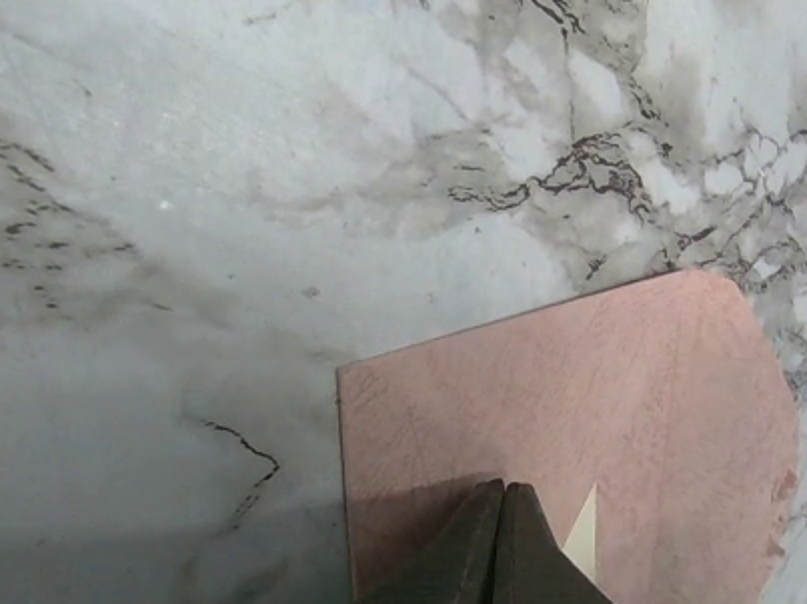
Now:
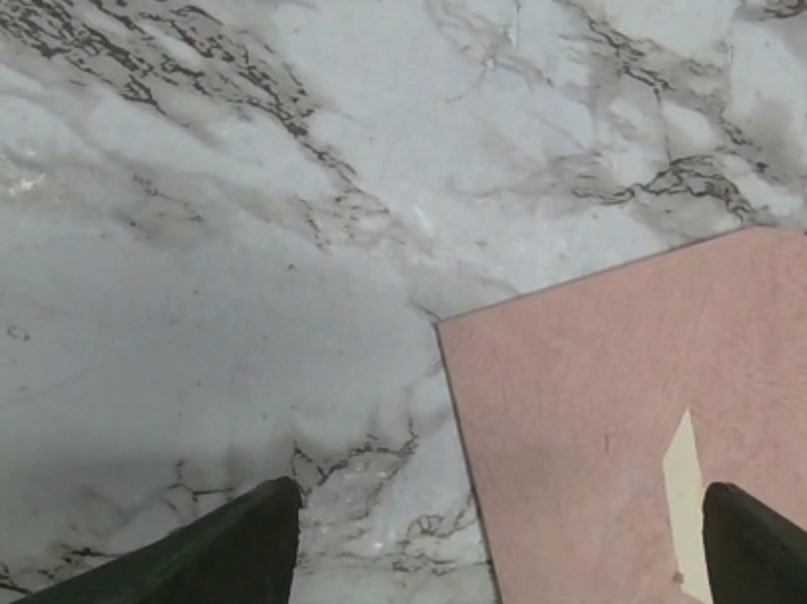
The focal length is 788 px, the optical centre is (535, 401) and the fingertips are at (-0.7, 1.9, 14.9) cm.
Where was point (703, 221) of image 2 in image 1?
[603, 226]
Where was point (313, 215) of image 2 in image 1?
out of view
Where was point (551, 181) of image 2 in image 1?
[420, 176]
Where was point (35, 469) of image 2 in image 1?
out of view
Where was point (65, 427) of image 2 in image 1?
out of view
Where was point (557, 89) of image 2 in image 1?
[434, 15]
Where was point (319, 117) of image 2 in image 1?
out of view
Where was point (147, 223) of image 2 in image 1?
out of view
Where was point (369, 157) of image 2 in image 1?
[86, 132]
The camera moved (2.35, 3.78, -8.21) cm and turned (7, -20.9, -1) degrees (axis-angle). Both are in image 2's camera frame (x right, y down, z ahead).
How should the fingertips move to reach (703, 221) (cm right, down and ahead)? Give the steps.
Same point in image 1: (603, 226)
Lens distortion: small
Corrected for the turn = (603, 226) rotated by (-7, 20.9, 1) degrees = (915, 317)
Shift in x = 915 − 703 = 212 px
Pixels from centre = 915 − 535 = 380 px
Depth = (focal length × move right − pixels from centre × move ahead) / shift = (788 × 2.35 − 380 × (-8.21)) / 212 = (1851.8 − (-3119.8)) / 212 = 4971.6 / 212 = 23.5 cm
Right of the camera = (x − centre x) × depth / focal length = (703 − 535) × 23.5 / 788 = 5.0 cm
Down from the camera = (y − centre y) × depth / focal length = (221 − 401) × 23.5 / 788 = -5.4 cm
Offset = (right, down, depth) − fingertips = (5.0, -5.4, 23.5) − (-0.7, 1.9, 14.9) = (5.7, -7.3, 8.6) cm
If I closed now, would that point be between the fingertips? no
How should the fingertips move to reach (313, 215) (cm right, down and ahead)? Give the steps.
Same point in image 1: out of view, so can't triangulate
Depth by eye ≈ 17.2 cm
Right of the camera = (x − centre x) × depth / focal length = (313 − 535) × 17.2 / 788 = -4.8 cm
Down from the camera = (y − centre y) × depth / focal length = (215 − 401) × 17.2 / 788 = -4.1 cm
Offset = (right, down, depth) − fingertips = (-4.8, -4.1, 17.2) − (-0.7, 1.9, 14.9) = (-4.1, -6.0, 2.3) cm
If I closed now, would that point be between the fingertips? no
